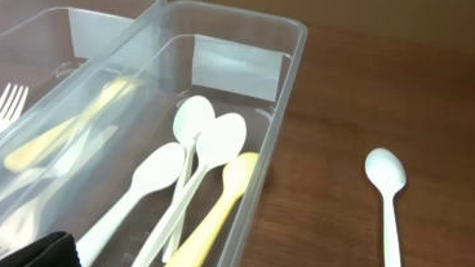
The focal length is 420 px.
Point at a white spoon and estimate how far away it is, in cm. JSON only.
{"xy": [384, 168], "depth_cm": 37.9}
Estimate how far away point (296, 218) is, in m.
0.324
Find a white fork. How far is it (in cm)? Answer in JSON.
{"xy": [8, 108], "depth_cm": 38.3}
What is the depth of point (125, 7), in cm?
41.2
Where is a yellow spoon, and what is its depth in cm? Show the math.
Position in the image: (43, 146)
Edges: (9, 168), (134, 78)
Size in the image = sqrt((134 - 9)**2 + (168 - 78)**2) = 154 px
Actual size ~ 12.6 cm
Distance = focal length * actual size / size in the image = 420 * 12.6 / 154 = 34.4 cm
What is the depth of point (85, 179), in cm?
32.7
